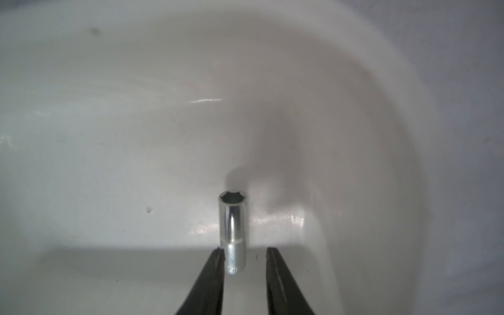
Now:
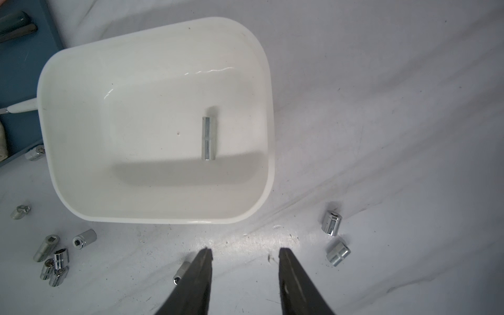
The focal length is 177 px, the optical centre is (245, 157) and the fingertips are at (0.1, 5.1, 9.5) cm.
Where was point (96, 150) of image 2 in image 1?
[11, 236]
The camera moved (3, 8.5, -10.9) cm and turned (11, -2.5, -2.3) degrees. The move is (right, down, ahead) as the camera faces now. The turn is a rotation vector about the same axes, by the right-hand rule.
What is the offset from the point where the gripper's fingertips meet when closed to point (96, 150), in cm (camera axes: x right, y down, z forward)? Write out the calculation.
Same point in image 1: (11, 236)
Lens distortion: small
Corrected for the turn = (11, 236) rotated by (-11, 2.5, 2.3) degrees = (5, 265)
Shift in y = 265 - 150 = 115 px
Pixels from centre = 265 - 157 = 108 px
Depth = (focal length · move down - pixels from centre · move ahead) / shift = (177 · 8.5 - 108 · (-10.9)) / 115 = (1504.5 - (-1177.2)) / 115 = 2681.7 / 115 = 23.3 cm
Right of the camera = (x - centre x) · depth / focal length = (96 - 245) · 23.3 / 177 = -19.6 cm
Down from the camera = (y - centre y) · depth / focal length = (150 - 157) · 23.3 / 177 = -0.9 cm
From the fingertips = (right, down, depth) - fingertips = (-19.6, -0.9, 23.3) - (0.1, 5.1, 9.5) = (-19.7, -6.0, 13.8) cm
Is that point where the fingertips would close? no
